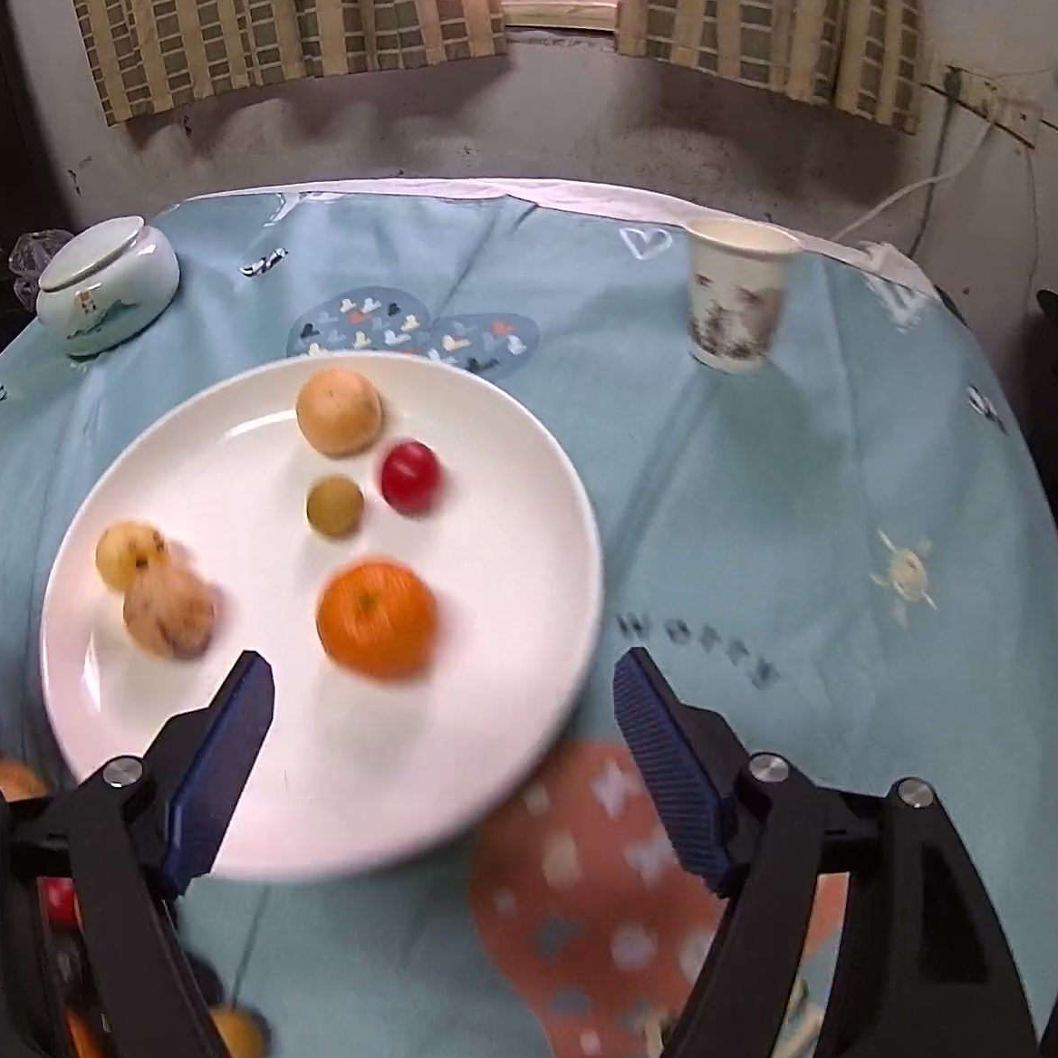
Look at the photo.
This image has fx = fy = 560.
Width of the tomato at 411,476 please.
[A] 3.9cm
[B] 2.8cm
[B]
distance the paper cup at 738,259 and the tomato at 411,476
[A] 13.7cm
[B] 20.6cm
[B]
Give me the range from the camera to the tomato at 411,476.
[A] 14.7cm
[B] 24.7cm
[B]
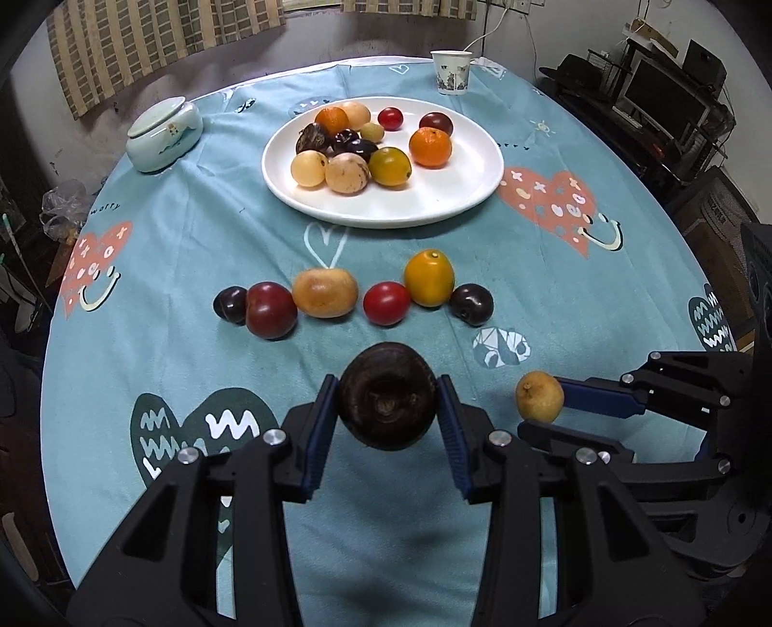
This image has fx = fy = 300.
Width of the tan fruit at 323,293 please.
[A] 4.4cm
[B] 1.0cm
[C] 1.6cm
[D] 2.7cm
[A]
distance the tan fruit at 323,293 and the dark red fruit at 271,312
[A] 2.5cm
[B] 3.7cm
[B]
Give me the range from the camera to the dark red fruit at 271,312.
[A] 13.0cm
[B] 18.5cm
[B]
